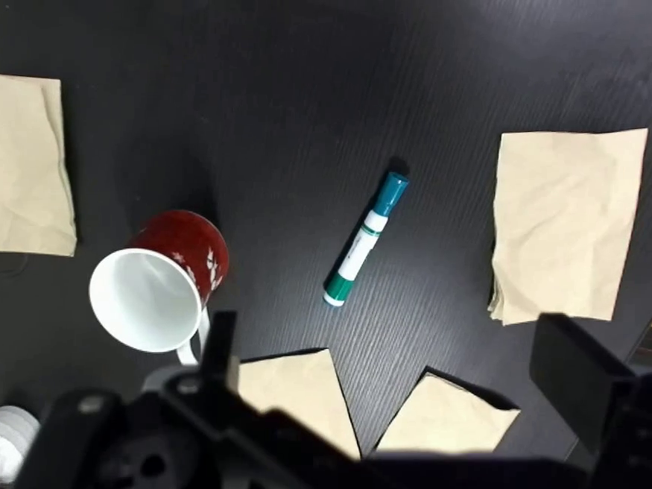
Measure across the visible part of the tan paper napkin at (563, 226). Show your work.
True span ≈ 11.0 cm
Edge pixels: (493, 223), (633, 230)
Apparent span = √((633 - 493)² + (230 - 223)²) = 140 px
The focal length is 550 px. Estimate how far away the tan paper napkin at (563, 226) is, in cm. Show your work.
Distance = focal length × true span / apparent span = 550 × 11.0 / 140 = 43.2 cm
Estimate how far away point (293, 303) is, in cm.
52.4
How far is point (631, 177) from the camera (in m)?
0.429
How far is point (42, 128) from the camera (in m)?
0.482
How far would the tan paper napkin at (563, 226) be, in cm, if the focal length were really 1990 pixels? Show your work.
Distance = focal length × true span / apparent span = 1990 × 11.0 / 140 = 156.4 cm
